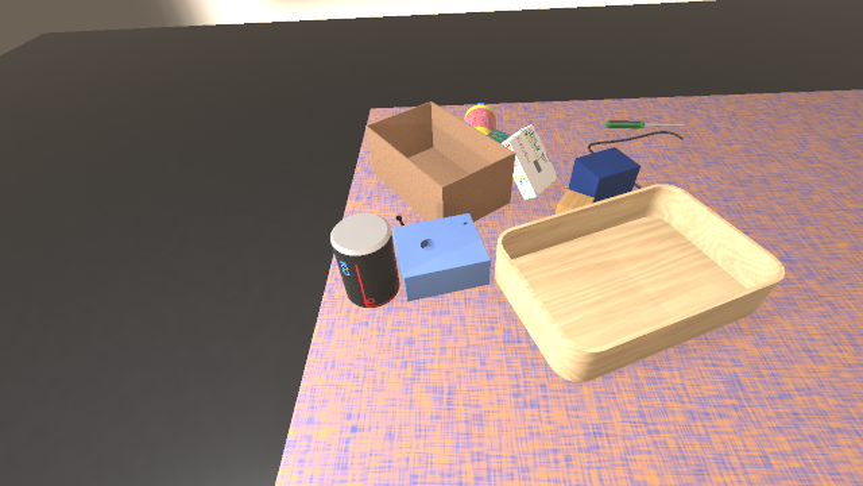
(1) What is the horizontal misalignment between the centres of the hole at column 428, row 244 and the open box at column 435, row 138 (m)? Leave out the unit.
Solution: 0.19
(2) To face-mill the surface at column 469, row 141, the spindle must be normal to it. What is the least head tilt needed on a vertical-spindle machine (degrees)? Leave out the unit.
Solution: 90
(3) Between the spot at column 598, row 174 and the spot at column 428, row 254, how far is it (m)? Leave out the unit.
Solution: 0.29
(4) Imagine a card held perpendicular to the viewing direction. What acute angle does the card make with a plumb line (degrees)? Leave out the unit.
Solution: 45
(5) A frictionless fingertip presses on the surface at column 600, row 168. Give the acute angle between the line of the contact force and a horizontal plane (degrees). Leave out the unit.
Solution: 89
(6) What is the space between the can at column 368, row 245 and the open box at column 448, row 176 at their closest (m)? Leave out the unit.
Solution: 0.10
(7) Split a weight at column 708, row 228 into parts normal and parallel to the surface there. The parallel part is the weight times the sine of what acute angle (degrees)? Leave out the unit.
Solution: 90
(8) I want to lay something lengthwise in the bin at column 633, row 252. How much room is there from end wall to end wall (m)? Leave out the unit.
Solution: 0.29
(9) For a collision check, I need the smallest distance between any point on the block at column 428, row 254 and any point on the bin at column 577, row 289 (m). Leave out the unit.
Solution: 0.01
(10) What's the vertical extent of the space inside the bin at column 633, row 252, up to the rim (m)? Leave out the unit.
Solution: 0.06
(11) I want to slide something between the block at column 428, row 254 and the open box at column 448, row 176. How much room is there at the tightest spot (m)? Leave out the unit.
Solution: 0.01
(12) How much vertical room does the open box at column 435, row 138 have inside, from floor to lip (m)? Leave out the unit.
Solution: 0.09
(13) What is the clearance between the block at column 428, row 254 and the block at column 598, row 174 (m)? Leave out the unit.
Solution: 0.19
